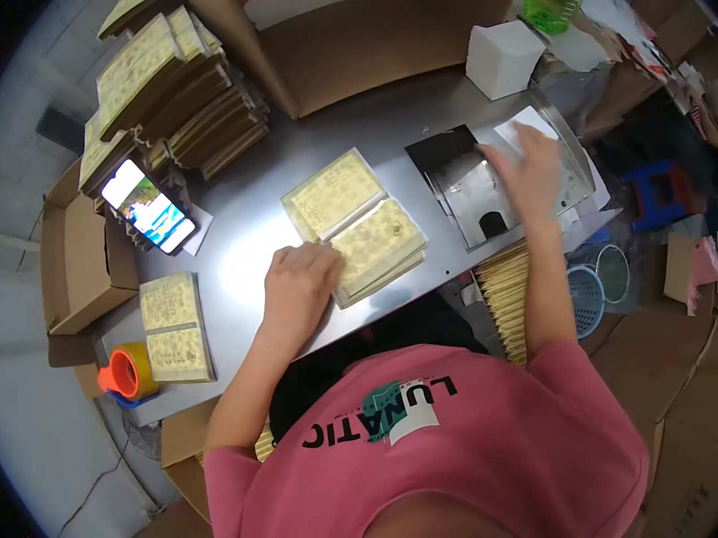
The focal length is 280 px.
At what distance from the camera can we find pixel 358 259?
1.144 feet

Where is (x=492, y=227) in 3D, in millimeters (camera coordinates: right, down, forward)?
(269, -84, 510)

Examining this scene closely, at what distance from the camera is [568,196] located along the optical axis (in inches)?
13.38

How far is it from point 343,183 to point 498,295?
12.74 inches

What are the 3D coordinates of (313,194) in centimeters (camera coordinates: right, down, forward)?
(-5.9, -9.6, 34.5)

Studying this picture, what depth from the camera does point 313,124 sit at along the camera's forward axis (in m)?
0.40

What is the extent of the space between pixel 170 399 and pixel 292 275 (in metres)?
0.34

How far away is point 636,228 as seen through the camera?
946mm

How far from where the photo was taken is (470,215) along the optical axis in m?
0.52

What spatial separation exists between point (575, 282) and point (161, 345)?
1.38 meters

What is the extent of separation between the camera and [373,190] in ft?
1.13

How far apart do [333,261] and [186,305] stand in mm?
236

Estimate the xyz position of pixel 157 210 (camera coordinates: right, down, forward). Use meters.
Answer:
(-0.287, -0.082, 0.309)

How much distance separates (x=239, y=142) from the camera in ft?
1.14

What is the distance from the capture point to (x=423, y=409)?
0.786 feet

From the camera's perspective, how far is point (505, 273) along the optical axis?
0.44m
